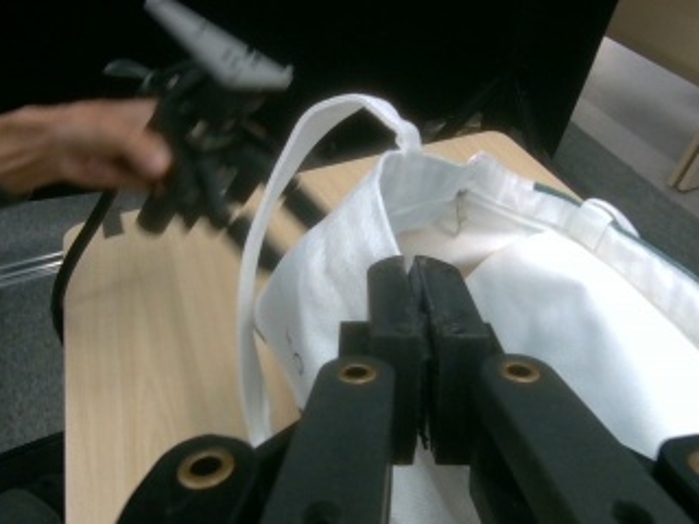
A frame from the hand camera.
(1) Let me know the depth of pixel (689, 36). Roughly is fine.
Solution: 145 cm
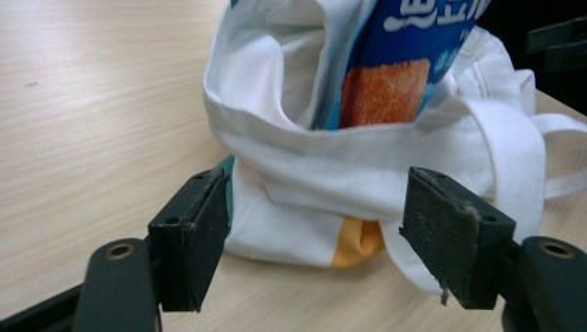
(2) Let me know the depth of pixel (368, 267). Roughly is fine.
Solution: 21 cm
